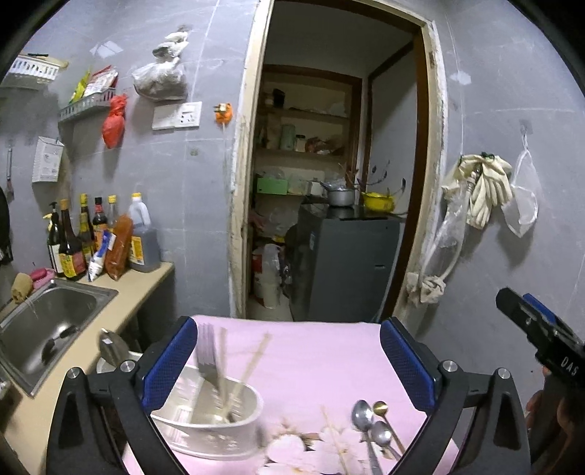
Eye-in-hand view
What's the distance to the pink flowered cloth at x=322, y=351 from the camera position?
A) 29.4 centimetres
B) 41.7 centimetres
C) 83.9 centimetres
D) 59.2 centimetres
B) 41.7 centimetres
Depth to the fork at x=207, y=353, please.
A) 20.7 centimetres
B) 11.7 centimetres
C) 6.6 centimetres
A) 20.7 centimetres
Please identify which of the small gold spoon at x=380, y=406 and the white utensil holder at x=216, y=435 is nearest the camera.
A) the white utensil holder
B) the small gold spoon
A) the white utensil holder
